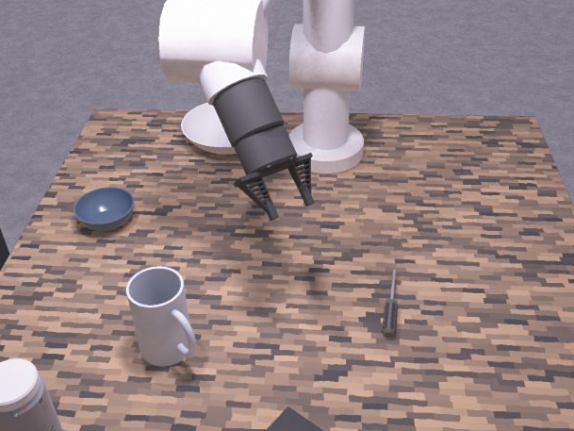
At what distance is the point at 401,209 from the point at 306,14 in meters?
0.355

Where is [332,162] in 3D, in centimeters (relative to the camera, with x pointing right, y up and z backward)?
(8.0, 9.4, -118.3)

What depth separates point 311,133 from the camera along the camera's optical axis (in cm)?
119.0

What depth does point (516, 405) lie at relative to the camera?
82.0cm

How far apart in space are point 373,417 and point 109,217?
0.558 meters

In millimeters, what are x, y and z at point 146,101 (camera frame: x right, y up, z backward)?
(-615, 500, -2873)

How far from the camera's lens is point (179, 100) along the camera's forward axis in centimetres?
287.4

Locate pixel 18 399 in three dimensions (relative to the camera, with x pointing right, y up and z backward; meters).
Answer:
(-0.269, -0.184, -0.653)

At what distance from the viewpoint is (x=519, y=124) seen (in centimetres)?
132.2

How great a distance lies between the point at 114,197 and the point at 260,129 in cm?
42.1

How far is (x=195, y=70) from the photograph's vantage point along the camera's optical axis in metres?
0.820

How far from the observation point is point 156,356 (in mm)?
857

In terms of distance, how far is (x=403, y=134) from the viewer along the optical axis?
1.302 metres

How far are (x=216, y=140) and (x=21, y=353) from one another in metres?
0.570

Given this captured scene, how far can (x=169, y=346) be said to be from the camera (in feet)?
2.779

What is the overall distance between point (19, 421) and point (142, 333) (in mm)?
201

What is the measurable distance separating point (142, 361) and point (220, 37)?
432 millimetres

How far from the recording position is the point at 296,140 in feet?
4.028
